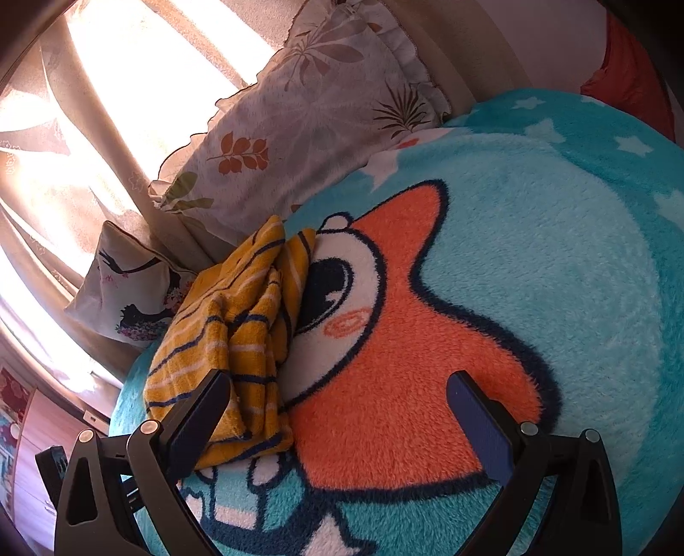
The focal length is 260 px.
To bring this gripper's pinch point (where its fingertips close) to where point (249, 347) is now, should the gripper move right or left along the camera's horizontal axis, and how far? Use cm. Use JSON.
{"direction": "left", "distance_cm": 5.9}

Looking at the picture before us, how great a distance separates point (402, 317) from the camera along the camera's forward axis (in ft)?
0.522

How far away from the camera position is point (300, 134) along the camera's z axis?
305 mm

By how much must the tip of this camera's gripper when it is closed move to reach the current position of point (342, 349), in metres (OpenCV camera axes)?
(0.002, 0.001, 0.044)

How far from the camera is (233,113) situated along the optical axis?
0.280 m

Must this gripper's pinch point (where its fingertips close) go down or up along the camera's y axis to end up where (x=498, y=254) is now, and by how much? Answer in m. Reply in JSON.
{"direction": "up", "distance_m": 0.060}

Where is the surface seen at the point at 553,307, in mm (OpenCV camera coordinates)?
(106, 7, 97)

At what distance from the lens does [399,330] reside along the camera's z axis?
0.507 ft

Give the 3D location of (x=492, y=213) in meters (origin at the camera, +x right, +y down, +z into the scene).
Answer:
(0.108, -0.056, 0.154)

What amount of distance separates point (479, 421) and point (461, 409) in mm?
15

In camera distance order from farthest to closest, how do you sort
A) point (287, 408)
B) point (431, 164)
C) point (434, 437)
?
point (431, 164)
point (287, 408)
point (434, 437)

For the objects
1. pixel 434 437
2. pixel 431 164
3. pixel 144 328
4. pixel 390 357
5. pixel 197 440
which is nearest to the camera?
pixel 197 440

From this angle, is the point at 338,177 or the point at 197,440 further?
the point at 338,177

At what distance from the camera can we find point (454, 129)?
0.242 m

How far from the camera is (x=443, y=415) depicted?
0.348ft

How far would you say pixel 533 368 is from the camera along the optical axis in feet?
0.294

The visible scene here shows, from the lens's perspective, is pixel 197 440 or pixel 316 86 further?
pixel 316 86

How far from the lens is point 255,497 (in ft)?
0.426

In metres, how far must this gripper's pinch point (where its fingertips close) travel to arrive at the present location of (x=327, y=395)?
0.039

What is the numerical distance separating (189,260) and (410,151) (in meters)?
0.475

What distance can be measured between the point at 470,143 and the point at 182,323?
328 mm

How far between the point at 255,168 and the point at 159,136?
0.698 ft

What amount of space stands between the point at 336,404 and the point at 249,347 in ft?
0.218

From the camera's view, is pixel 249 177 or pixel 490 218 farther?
pixel 249 177

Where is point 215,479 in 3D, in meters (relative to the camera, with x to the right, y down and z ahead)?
(-0.100, 0.151, 0.157)

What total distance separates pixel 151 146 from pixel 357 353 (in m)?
0.476

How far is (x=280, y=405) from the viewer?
0.169m
